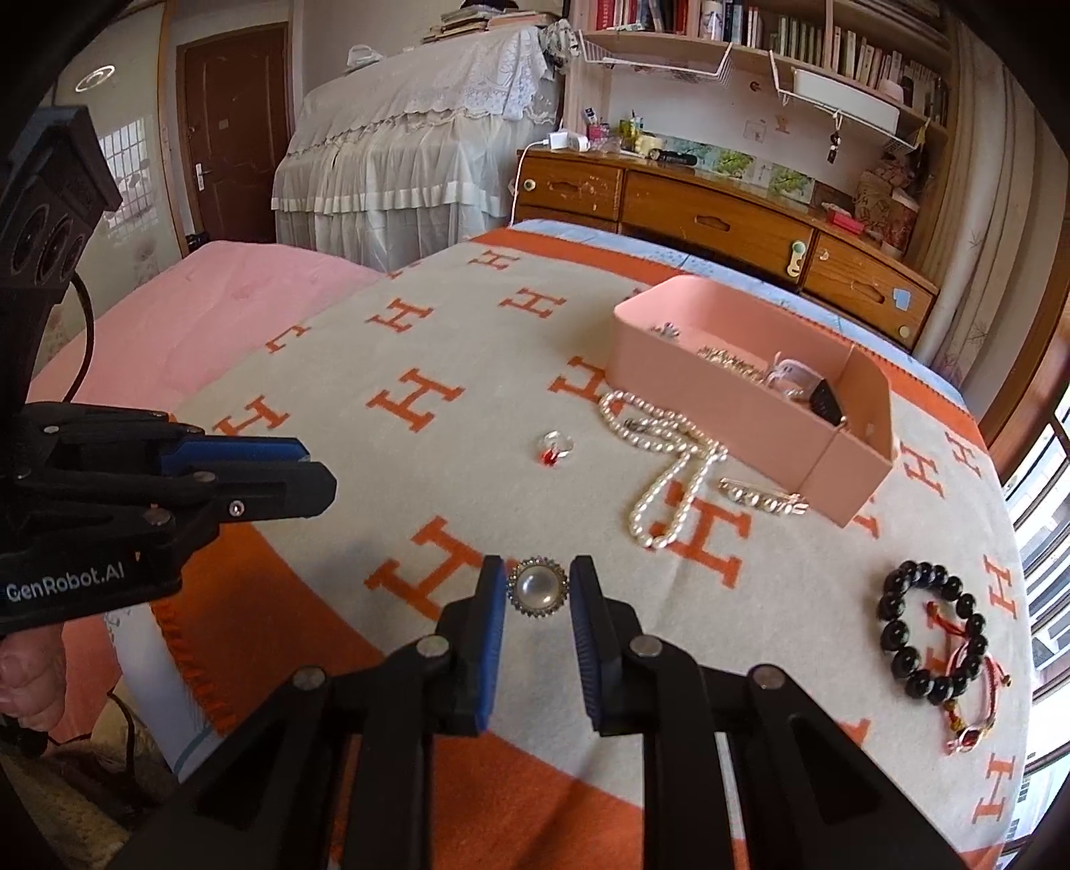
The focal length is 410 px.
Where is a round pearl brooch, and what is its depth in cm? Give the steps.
Location: (537, 587)
Opposite edges: (538, 557), (538, 618)
Apparent size = 618 - 557 = 61 px
Physical size: about 1.9 cm
Distance from the camera = focal length * physical size / apparent size = 410 * 1.9 / 61 = 12.8 cm
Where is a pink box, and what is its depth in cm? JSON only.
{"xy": [729, 395], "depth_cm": 19.0}
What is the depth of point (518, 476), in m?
0.194
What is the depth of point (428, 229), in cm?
118.2
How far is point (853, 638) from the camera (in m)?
0.132
